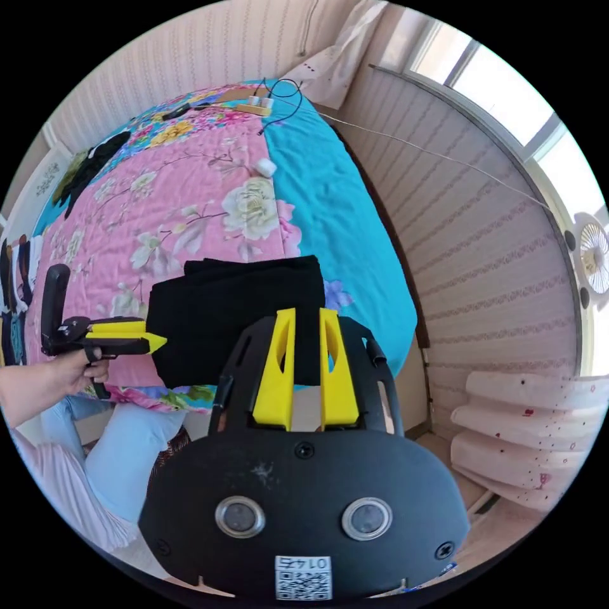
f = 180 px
**What depth does the camera see the point at (172, 368) at? Use inches.**
Somewhere near 8.7 in.

**Who is nearer to the camera, the point at (261, 377) or the point at (418, 224)?**
The closer one is the point at (261, 377).

**Out of the point at (235, 193) and the point at (403, 242), which is closer in?**
Pretty sure it's the point at (235, 193).

**I need to know which of the point at (332, 386) and the point at (451, 375) is farther from the camera.**
Looks like the point at (451, 375).

**What's the spatial distance between the point at (235, 193) and the point at (451, 375)? Use inches.**
approx 42.7 in

**Measure how far the point at (172, 368) and the point at (403, 242) are from each other. Use inches.**
Close to 42.7 in.

